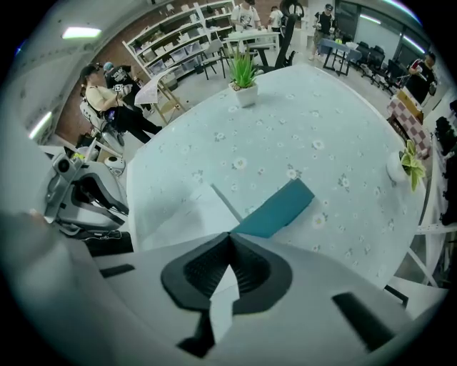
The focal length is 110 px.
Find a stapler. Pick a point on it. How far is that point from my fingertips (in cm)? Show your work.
Where the fingertips would meet: pixel (223, 230), depth ≈ 10.7 cm
Stapler: pixel (275, 209), depth ≈ 10.3 cm
Forward = object depth - fingertip depth = 10.3 - 10.7 = -0.4 cm
Right of the fingertips ≈ 5.3 cm
Down from the fingertips ≈ -2.3 cm
Distance = √(forward² + right² + down²) = √((-0.4)² + 5.3² + (-2.3)²) = 5.8 cm
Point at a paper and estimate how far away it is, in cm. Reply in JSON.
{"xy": [208, 214], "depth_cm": 16.5}
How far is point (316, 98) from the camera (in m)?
0.182
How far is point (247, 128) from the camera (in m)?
0.199
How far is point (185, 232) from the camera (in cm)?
16.4
